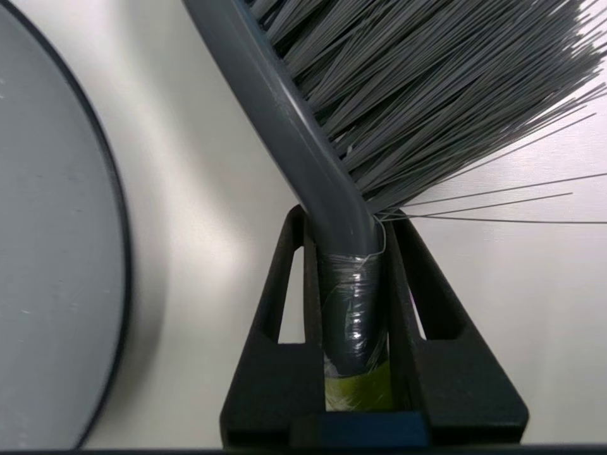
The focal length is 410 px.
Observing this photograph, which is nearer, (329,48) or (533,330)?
(329,48)

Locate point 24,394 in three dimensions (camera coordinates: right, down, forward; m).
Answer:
(-0.104, 0.062, 0.153)

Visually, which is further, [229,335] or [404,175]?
[229,335]

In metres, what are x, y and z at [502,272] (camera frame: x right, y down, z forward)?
(0.074, 0.017, 0.148)

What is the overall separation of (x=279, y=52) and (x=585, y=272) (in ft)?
0.44

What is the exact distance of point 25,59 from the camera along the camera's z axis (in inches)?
5.46

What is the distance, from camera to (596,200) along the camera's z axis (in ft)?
0.47

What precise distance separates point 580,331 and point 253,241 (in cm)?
12.7

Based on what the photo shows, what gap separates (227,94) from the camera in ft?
0.51

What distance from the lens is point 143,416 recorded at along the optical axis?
161 mm

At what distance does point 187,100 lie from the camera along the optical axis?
155 mm

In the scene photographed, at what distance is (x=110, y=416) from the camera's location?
0.531 feet

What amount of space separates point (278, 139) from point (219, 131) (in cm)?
6.2

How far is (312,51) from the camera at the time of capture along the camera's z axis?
0.10 meters

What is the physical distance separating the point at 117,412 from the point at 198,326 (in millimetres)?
48

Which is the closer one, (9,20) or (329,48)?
(329,48)

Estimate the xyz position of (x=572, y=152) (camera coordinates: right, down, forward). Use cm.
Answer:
(9.8, -2.7, 14.5)

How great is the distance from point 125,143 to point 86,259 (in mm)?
46

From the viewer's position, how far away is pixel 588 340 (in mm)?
147

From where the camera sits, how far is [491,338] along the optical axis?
14.9 centimetres

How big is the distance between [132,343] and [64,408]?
3.1 centimetres
